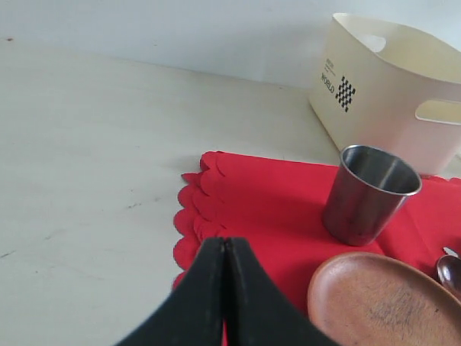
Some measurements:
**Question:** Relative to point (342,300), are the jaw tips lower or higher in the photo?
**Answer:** higher

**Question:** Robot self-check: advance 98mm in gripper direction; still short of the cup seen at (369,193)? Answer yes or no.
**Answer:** yes

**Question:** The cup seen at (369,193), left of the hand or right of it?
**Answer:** right

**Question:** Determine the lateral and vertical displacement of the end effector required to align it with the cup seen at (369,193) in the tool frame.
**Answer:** 125mm to the right; 67mm down

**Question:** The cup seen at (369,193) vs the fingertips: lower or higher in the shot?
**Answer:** higher

